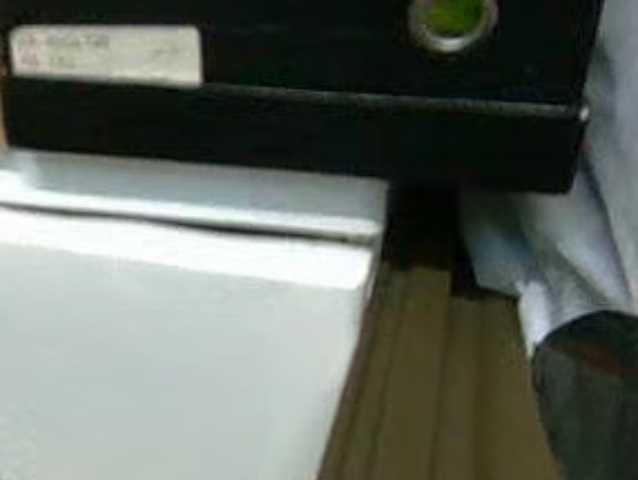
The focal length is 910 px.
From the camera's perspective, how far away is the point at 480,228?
390 millimetres

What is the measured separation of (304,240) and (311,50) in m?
0.08

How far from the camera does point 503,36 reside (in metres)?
0.31

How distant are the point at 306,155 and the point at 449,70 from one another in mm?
56

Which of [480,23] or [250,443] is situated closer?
[480,23]

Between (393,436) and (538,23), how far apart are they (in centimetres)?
13.8

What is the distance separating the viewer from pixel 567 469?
0.10 meters

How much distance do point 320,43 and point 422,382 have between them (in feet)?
0.39

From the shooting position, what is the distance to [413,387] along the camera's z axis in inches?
12.37

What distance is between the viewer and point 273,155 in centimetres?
33.0

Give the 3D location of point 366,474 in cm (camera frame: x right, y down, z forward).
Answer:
(1.4, 6.9, 26.8)

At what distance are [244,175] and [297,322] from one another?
60mm

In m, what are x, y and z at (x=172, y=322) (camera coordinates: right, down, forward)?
(-0.058, 0.033, 0.352)

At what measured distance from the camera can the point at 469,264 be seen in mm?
401

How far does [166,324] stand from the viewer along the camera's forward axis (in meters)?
0.35

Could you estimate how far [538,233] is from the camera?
36.9 centimetres

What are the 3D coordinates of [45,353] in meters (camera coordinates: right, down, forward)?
(-0.114, 0.048, 0.366)

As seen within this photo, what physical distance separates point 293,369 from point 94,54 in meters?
0.14

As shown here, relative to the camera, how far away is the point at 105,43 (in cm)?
31.5
